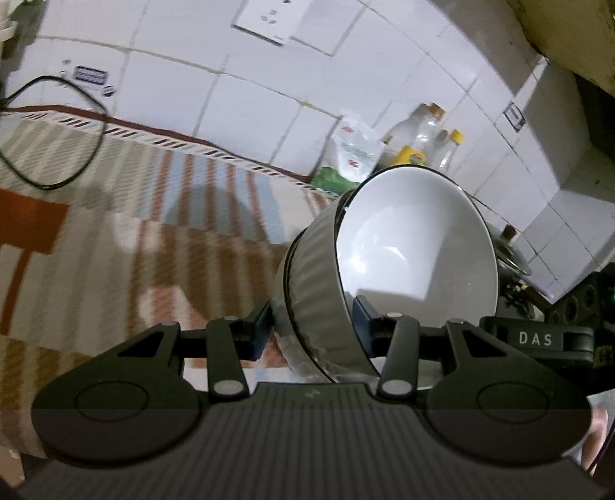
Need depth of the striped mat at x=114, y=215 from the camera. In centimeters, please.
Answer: 25.6 cm
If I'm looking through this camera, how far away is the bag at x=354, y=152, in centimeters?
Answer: 52.0 cm
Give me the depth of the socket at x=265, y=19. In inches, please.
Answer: 12.6 in
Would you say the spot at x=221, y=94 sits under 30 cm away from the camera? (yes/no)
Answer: no
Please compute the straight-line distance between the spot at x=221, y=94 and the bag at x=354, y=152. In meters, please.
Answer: 0.264 m
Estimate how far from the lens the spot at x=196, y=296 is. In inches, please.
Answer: 9.9 in
